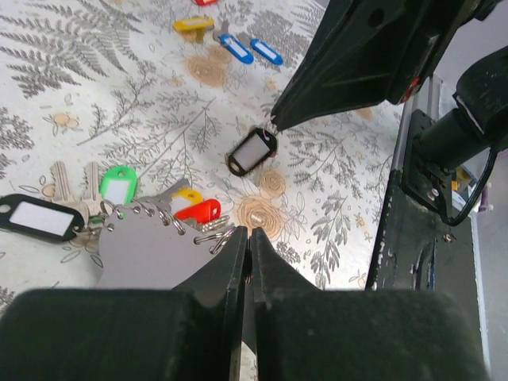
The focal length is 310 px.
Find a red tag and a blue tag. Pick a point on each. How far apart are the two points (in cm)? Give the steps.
Red tag: pixel (203, 212), depth ≈ 21.4 cm
Blue tag: pixel (230, 43), depth ≈ 35.7 cm
Offset across the image ≈ 18.8 cm
Depth offset = 35.7 - 21.4 = 14.3 cm
Distance = sqrt(offset across the image^2 + depth offset^2) = sqrt(18.8^2 + 14.3^2) = 23.6 cm
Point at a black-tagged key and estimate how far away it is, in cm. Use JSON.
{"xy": [25, 214], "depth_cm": 17.8}
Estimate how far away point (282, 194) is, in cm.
27.4
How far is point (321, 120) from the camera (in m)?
0.36
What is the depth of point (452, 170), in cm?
40.1
